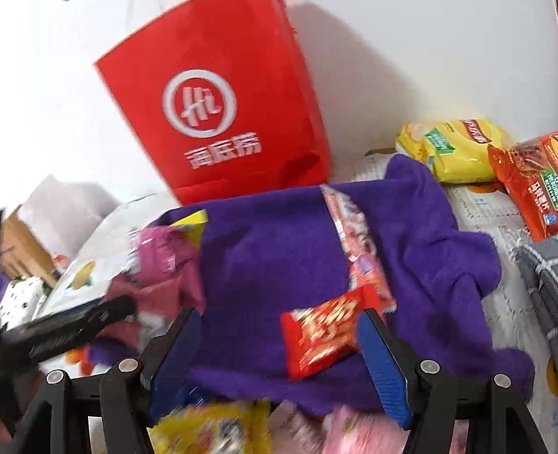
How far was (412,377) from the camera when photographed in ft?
0.208

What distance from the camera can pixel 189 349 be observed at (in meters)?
0.090

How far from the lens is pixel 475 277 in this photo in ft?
0.470

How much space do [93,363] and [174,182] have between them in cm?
26.3

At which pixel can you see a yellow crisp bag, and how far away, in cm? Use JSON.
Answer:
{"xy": [454, 153], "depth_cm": 24.9}

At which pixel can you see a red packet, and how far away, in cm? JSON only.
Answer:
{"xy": [324, 338], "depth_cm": 16.4}

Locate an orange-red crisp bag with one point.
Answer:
(551, 179)

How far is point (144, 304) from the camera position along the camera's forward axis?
203mm

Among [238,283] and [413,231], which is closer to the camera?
[413,231]

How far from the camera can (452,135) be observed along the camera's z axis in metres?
0.265

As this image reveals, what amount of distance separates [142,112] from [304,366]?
32.2 cm

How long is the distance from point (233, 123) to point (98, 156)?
407 mm

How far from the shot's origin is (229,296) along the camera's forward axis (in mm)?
243

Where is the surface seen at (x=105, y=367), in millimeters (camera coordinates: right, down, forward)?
(-182, 144, 212)

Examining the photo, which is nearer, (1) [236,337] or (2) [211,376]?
(2) [211,376]

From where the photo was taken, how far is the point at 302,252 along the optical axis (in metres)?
0.258

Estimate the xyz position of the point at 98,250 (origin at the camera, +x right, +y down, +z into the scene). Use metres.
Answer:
(-0.338, 0.040, 0.423)

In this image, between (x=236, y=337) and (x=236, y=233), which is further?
(x=236, y=233)

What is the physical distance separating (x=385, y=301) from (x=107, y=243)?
469 mm

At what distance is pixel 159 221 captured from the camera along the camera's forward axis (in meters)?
0.337
